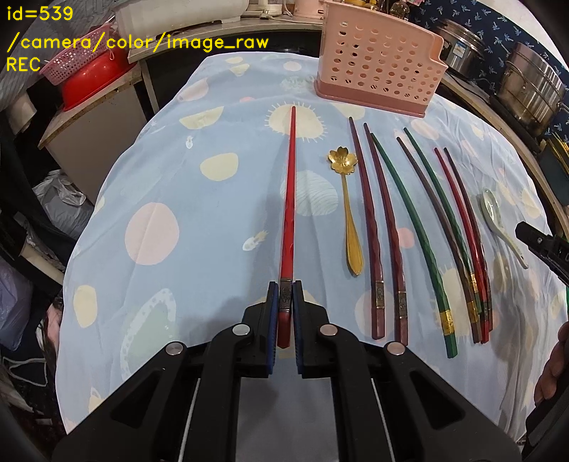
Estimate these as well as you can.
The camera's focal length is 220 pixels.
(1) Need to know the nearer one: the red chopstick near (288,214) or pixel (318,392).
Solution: pixel (318,392)
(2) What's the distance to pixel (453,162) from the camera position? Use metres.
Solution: 0.222
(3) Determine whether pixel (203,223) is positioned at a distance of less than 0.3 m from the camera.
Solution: Yes.
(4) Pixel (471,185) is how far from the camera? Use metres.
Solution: 0.205
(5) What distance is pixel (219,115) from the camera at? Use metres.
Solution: 0.214
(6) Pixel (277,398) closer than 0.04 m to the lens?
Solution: No.
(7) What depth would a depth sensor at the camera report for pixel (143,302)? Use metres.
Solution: 0.120
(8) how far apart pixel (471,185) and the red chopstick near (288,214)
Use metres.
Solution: 0.251
